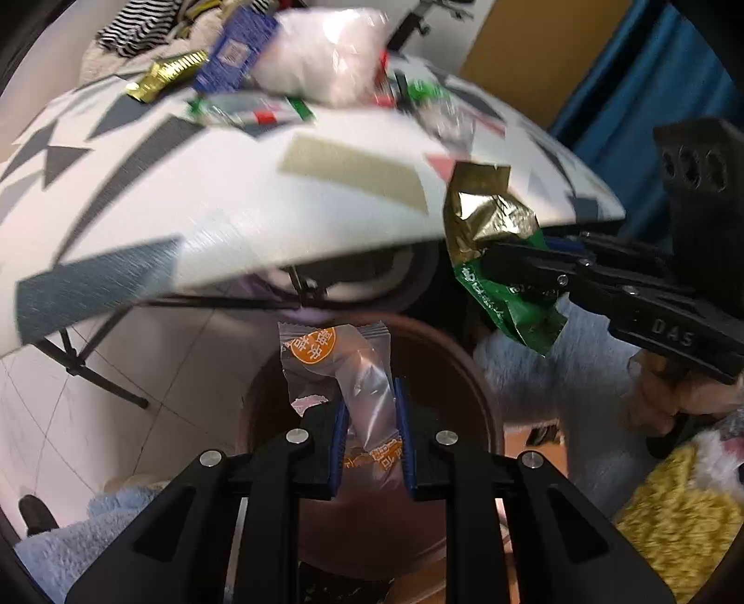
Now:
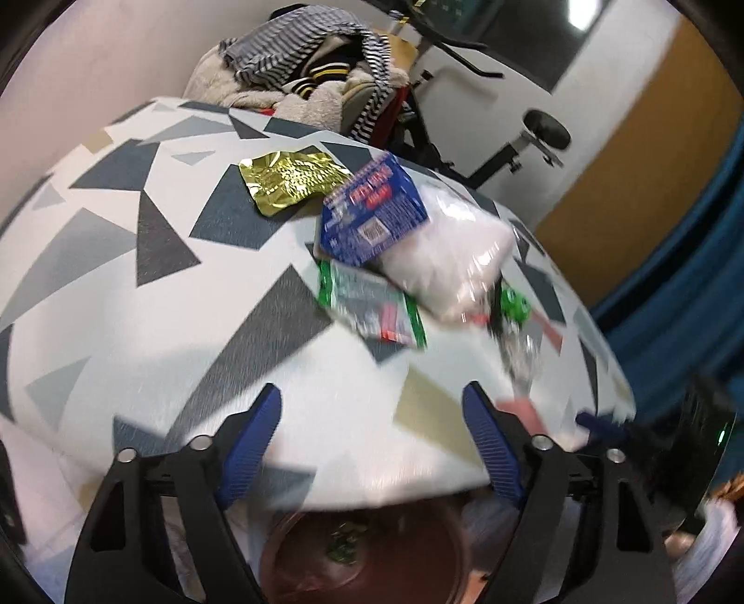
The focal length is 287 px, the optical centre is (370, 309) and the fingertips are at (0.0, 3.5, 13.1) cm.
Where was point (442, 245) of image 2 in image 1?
[304, 39]
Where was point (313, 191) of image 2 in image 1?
[187, 68]
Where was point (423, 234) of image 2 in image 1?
[285, 40]
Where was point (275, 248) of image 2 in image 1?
[155, 113]
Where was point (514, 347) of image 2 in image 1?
[432, 115]
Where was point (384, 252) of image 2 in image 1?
[253, 69]
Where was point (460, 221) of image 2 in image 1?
[319, 20]
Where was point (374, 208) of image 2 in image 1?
[227, 35]
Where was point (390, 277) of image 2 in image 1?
[268, 89]
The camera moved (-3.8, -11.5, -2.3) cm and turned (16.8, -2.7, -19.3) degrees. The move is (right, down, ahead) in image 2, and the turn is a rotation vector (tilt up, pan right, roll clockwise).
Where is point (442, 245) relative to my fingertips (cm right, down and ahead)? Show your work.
Match in image 1: (304, 39)
Lens distortion: too large to triangulate
Depth by eye ≈ 22.9 cm
Right of the camera ≈ 6.0 cm
Down from the camera ≈ -5.3 cm
Offset = (right, down, depth) - fingertips = (6.0, -5.3, 22.9) - (0.0, 3.5, 13.1) = (6.0, -8.8, 9.8) cm
If I closed now, would that point be between the fingertips? no
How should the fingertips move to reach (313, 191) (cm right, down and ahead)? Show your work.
Match in image 1: (187, 68)
Lens distortion: too large to triangulate
Depth by eye ≈ 27.4 cm
Right of the camera ≈ -5.9 cm
Down from the camera ≈ -12.2 cm
Offset = (right, down, depth) - fingertips = (-5.9, -12.2, 27.4) - (0.0, 3.5, 13.1) = (-5.9, -15.7, 14.3) cm
If I closed now, would that point be between the fingertips? no
